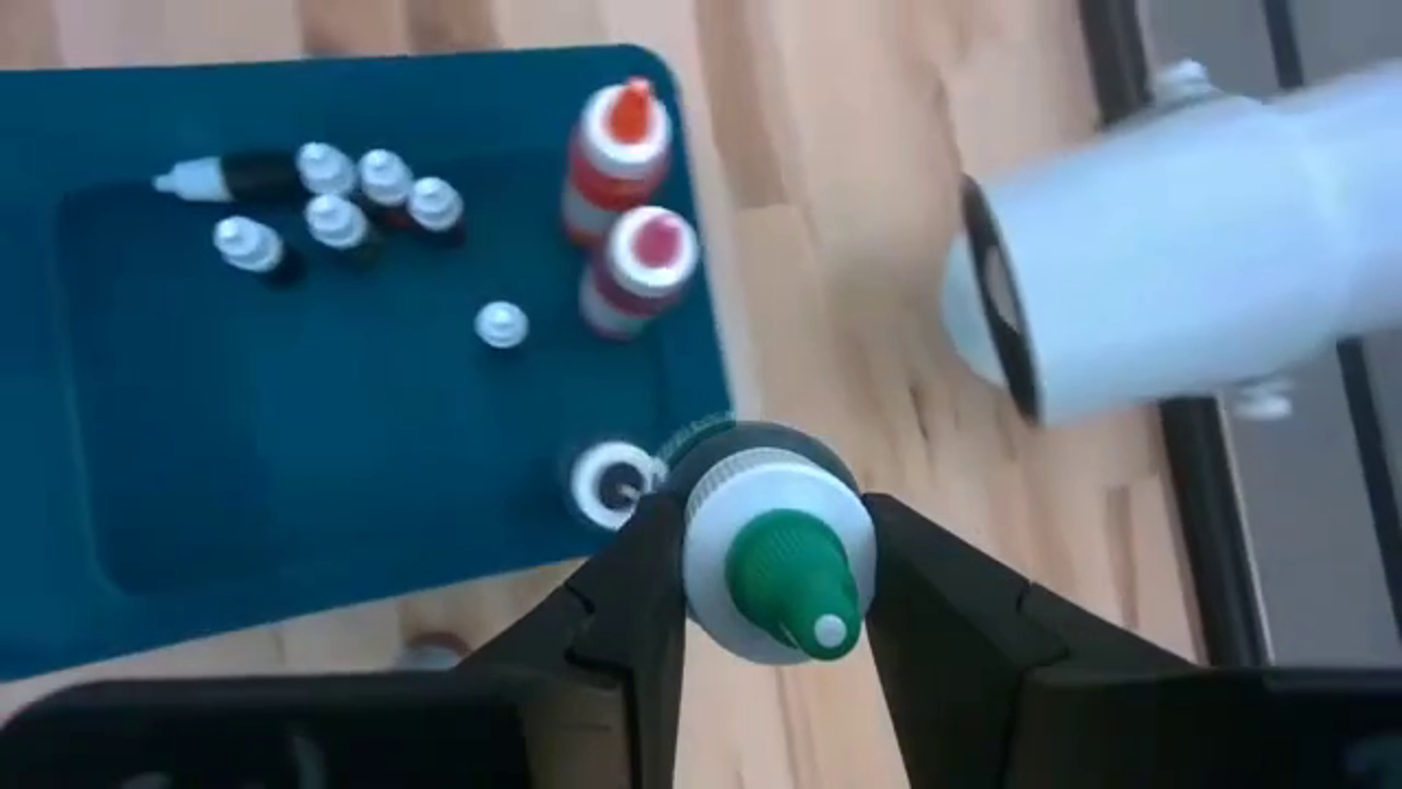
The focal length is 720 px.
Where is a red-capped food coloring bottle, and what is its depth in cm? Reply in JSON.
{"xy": [621, 145], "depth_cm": 23.6}
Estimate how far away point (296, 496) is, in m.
0.29
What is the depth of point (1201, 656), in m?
0.40
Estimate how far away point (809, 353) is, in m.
0.35
